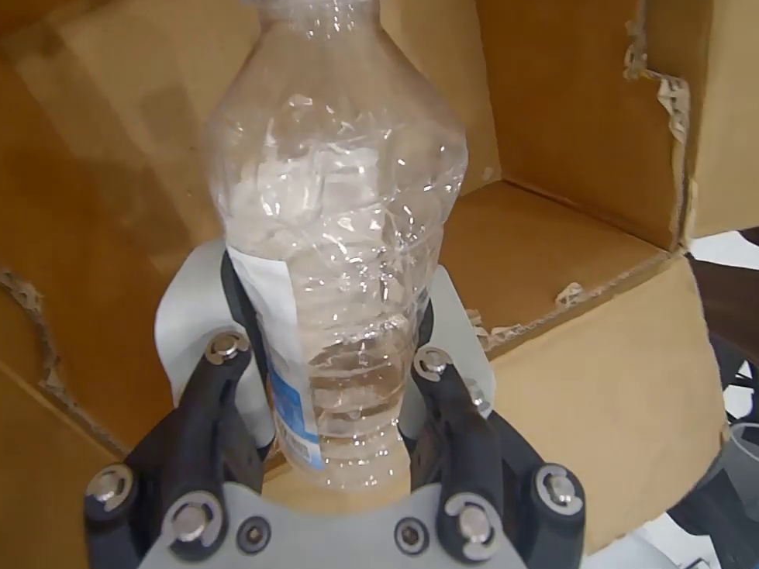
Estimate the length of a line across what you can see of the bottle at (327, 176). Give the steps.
Actual span ≈ 6.1 cm
Edges: (208, 176), (464, 176)
Span in the image = 464 − 208 = 256 px
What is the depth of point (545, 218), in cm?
25.0
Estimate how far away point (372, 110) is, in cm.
7.8
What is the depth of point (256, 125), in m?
0.078
